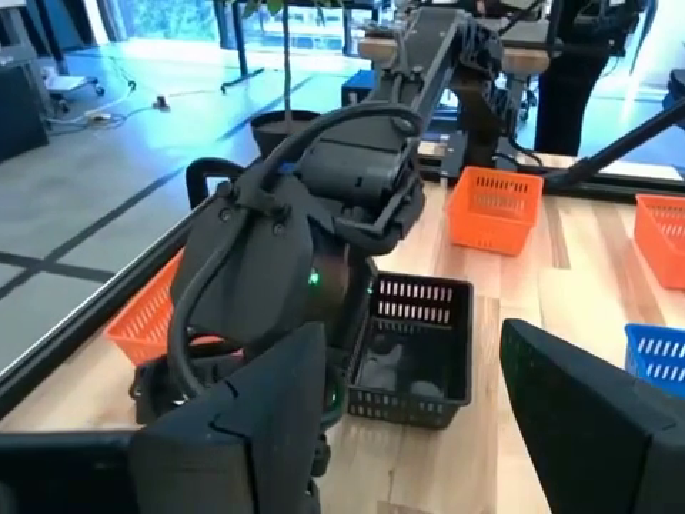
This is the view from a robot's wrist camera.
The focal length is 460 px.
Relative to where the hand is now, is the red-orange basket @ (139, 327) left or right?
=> Left.
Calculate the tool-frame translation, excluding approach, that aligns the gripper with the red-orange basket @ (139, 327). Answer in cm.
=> Left 22.4 centimetres, down 14.6 centimetres.
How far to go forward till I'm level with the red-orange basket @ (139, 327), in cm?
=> 28.1 centimetres.
